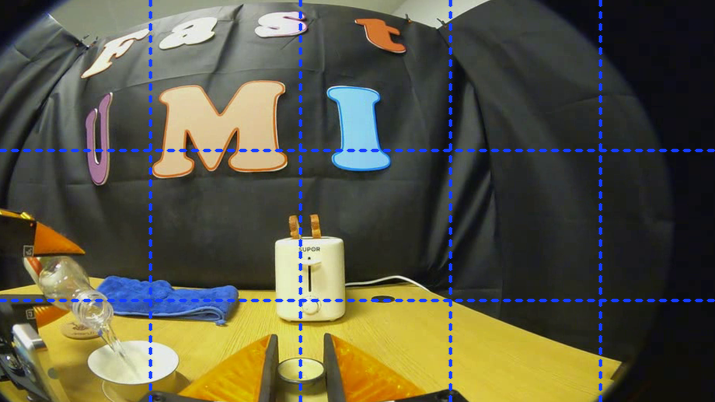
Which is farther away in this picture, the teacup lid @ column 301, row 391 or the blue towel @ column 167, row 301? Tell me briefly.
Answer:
That's the blue towel.
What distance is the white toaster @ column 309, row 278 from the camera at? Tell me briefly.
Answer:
Estimated at 41.7 centimeters.
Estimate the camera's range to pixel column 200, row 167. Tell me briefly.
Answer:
It's roughly 58.1 centimeters from the lens.
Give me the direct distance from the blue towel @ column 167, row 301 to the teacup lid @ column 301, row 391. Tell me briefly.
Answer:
Just about 47.3 centimeters.
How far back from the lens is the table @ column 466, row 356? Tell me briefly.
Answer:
Close to 25.6 centimeters.
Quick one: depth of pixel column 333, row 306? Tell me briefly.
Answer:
Approximately 42.0 centimeters.
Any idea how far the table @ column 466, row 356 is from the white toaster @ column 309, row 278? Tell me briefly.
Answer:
Approximately 30.2 centimeters.
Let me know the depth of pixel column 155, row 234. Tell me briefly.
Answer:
52.9 centimeters.
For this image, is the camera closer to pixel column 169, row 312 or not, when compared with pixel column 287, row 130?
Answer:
yep
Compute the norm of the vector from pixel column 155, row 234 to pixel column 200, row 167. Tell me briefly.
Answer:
My estimate is 26.0 centimeters.
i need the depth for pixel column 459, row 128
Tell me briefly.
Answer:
It's 75.3 centimeters away.
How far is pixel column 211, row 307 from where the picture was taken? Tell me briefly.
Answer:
It's roughly 37.5 centimeters from the lens.
